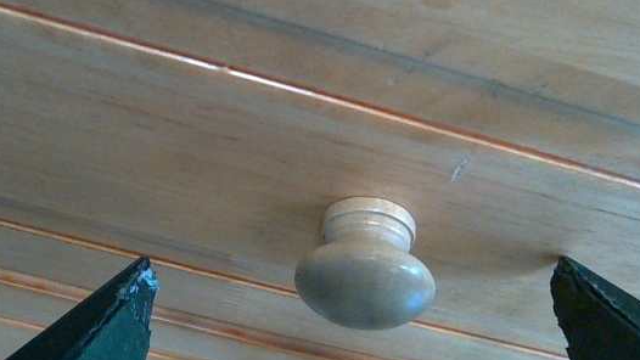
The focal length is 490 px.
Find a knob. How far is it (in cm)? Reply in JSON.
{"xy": [365, 274], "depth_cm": 7.9}
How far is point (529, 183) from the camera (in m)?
0.081
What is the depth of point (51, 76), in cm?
7.8
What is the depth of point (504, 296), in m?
0.111
